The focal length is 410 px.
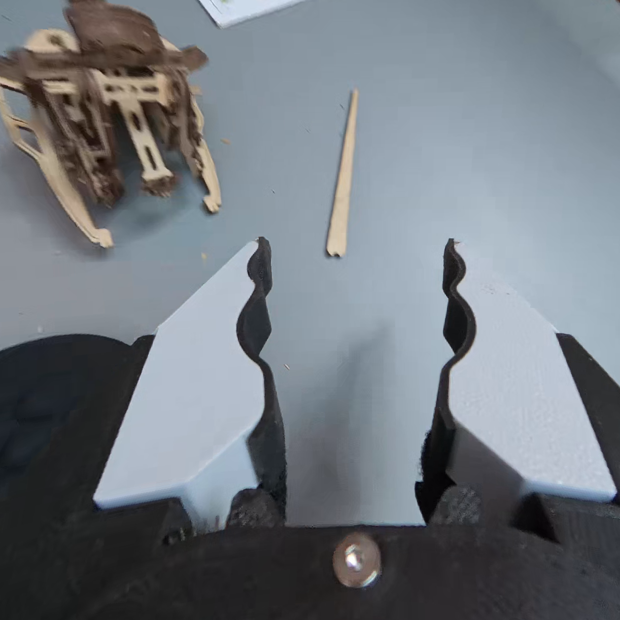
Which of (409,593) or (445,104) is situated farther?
(445,104)

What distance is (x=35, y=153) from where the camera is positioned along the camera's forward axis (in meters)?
0.18

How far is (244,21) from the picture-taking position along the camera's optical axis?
0.23 meters

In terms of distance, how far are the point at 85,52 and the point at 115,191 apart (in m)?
0.05

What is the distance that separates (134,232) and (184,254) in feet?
0.08

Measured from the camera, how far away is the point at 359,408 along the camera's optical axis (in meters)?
0.18

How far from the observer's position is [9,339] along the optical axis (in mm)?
185

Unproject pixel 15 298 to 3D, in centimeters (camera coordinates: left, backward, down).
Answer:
(12.0, -18.9, -0.7)

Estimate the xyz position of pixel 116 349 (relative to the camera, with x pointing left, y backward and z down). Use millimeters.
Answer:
(74, -175, 14)

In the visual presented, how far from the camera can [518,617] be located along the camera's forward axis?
0.150ft

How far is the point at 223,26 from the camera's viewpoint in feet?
0.76

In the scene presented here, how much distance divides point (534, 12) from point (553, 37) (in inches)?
0.93

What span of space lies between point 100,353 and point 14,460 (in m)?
0.04

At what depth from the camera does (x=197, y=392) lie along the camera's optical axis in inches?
3.25

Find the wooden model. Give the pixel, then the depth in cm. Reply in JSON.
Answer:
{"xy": [102, 114], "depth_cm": 15.8}

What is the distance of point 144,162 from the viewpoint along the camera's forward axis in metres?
0.18

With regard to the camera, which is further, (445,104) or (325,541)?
(445,104)

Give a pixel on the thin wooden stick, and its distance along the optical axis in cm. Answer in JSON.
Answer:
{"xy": [344, 172], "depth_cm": 20.6}
